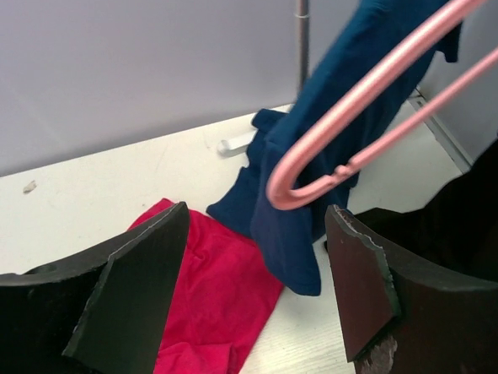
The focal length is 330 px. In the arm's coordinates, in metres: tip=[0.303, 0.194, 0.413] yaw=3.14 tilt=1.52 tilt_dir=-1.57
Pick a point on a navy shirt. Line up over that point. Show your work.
Navy shirt: pixel (396, 4)
Spot straight below the gripper: (300, 351)
Offset right in the picture ≈ 0.104 m
Offset up in the picture ≈ 0.187 m
Picture right, in the arm's axes = (cos(yaw), sin(yaw)) = (cos(3.14), sin(3.14)) = (-1.000, 0.002)
Picture up, in the arm's axes = (-sin(yaw), cos(yaw)) = (-0.002, -1.000)
Move = offset right × picture right + offset up × picture up = 0.104 × (-1.000, 0.002) + 0.187 × (-0.002, -1.000) = (-0.104, -0.187) m
New position = tip + move = (0.303, 0.194) + (-0.104, -0.187) = (0.199, 0.007) m
Distance to move = √((-0.104)² + (-0.187)²) = 0.214 m
Lined up to begin with (within 0.02 m)? 0.214 ≥ 0.02, so no
